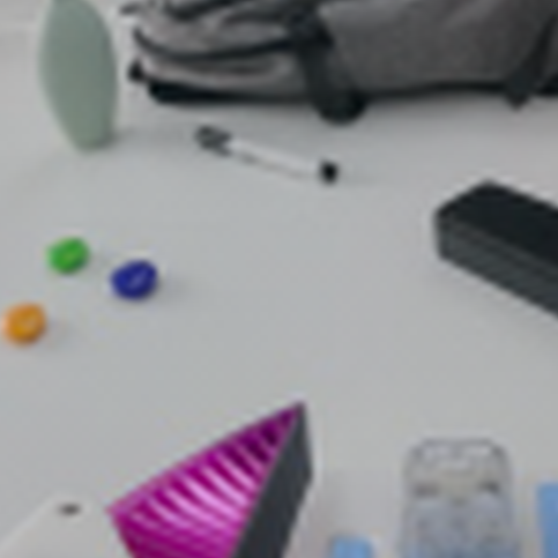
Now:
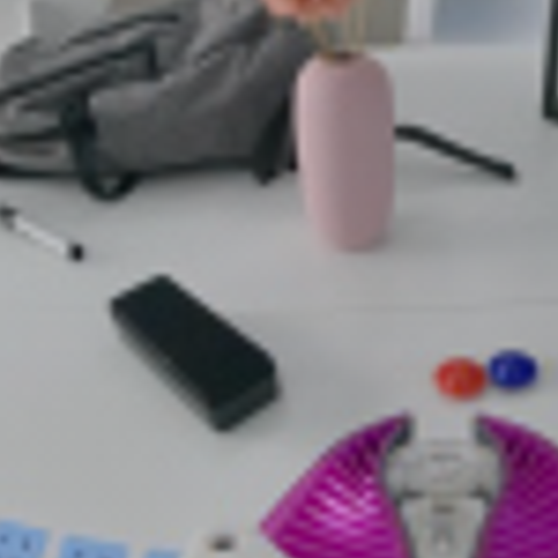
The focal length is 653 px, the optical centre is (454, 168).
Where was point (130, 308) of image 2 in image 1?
[467, 214]
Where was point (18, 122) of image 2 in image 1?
[225, 35]
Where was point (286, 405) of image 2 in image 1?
out of view
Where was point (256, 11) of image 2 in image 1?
out of view
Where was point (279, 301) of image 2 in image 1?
out of view
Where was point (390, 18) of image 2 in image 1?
out of view
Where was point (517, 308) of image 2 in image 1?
out of view
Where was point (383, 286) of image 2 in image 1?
out of view
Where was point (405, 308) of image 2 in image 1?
out of view
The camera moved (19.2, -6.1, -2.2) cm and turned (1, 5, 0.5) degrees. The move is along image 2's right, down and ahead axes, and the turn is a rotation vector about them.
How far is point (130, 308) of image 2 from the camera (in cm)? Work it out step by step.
In image 1: (467, 214)
Lens distortion: too large to triangulate
Depth ≈ 38.8 cm
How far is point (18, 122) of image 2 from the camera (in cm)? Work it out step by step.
In image 1: (225, 35)
Lens distortion: too large to triangulate
Depth ≈ 56.3 cm
